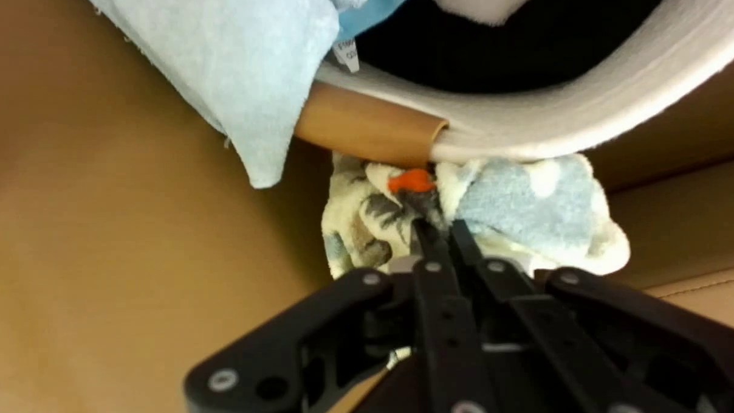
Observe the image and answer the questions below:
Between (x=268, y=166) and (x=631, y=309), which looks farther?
(x=268, y=166)

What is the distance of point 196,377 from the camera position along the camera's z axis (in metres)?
0.085

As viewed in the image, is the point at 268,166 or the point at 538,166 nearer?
the point at 538,166

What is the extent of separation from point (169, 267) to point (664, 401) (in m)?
0.256

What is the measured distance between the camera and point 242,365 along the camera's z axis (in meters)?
0.089

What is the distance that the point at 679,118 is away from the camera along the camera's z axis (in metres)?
0.458

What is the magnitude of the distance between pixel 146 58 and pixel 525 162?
0.231 meters

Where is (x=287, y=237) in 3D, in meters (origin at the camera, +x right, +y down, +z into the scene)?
(-0.058, 0.023, 0.327)

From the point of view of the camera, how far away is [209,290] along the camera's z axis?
281mm

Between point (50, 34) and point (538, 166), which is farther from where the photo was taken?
point (50, 34)

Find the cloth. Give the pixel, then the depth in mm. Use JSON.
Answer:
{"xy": [530, 200], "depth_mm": 165}

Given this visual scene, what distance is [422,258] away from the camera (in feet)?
0.456

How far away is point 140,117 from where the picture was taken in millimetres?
264

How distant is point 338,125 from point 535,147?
0.289 ft

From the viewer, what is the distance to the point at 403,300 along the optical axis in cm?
12.2

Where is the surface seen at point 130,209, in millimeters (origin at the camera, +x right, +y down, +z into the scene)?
(-138, 2, 258)

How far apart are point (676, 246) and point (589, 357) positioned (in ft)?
0.946

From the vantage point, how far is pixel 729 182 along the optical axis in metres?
0.409
